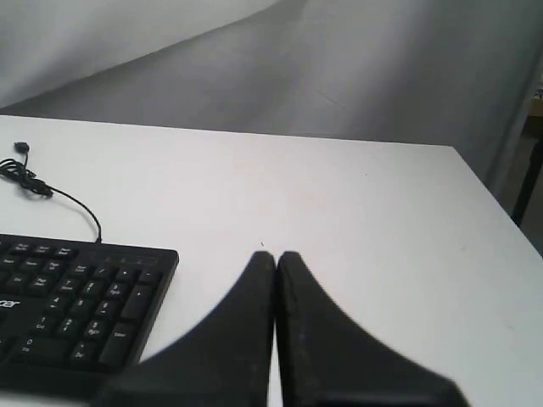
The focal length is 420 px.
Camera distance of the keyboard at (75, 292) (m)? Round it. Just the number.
0.33
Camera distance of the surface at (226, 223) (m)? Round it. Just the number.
0.47
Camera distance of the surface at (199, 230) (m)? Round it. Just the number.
0.45
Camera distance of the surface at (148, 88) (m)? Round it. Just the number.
0.90
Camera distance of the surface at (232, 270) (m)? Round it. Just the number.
0.40
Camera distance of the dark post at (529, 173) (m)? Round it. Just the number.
0.89
